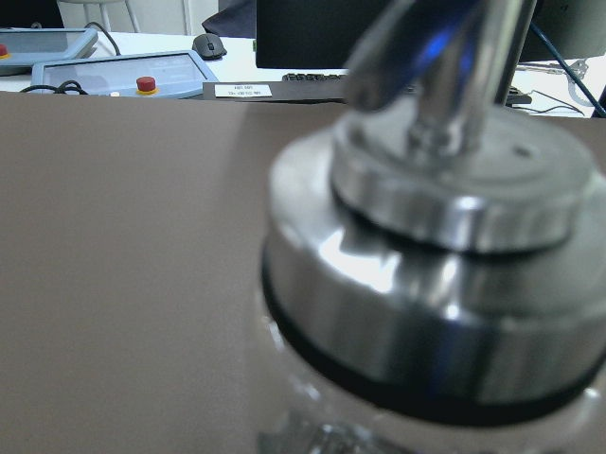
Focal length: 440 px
Can you estimate how far the upright bottle at (436, 312) is from the spot at pixel (160, 242)?
Answer: 18.5 centimetres
I need to know which is nearer the camera, the upright bottle at (436, 312) or the spot at pixel (226, 168).
Answer: the upright bottle at (436, 312)
In terms of distance to the camera, which is greater: the spot at pixel (552, 350) or the spot at pixel (235, 209)?
Answer: the spot at pixel (235, 209)
Compare the spot at pixel (160, 242) with the spot at pixel (318, 436): which one is closer to the camera?
Answer: the spot at pixel (318, 436)
What is the direct line distance between the spot at pixel (186, 289) and the spot at pixel (552, 350)?
Answer: 21.5 centimetres
Estimate the real-world distance between the spot at pixel (235, 209) and the spot at pixel (308, 123).
Answer: 17.5 centimetres
